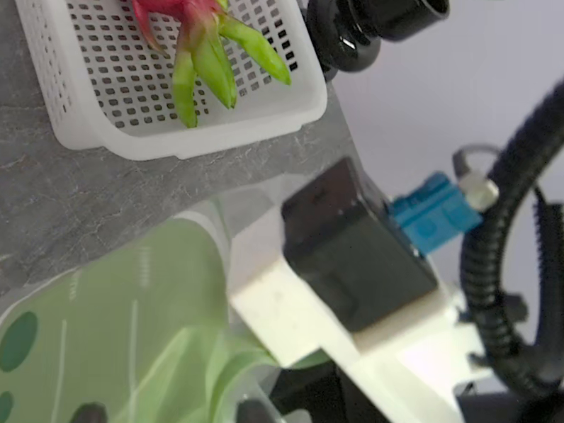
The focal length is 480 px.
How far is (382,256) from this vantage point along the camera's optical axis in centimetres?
12.1

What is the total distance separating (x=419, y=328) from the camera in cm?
12.7

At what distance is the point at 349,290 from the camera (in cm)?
12.4

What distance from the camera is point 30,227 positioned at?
0.311 metres

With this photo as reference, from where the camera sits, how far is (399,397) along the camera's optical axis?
133mm

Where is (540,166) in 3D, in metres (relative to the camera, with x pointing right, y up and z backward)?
(0.054, 0.010, -0.122)

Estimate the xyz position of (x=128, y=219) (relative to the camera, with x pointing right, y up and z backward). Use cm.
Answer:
(-12.7, -0.7, -37.9)

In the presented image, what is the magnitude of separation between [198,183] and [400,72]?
36.6 cm

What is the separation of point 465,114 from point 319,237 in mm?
598

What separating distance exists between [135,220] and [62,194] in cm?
6.8

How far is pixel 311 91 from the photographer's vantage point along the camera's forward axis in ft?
1.472

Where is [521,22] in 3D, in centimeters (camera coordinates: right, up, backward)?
(26.2, 20.8, -61.8)

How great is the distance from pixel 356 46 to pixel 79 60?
359mm

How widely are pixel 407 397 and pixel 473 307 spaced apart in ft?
0.090

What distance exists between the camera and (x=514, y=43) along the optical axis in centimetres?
62.5

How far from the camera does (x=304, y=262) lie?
0.390 ft

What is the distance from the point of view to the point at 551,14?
604 millimetres
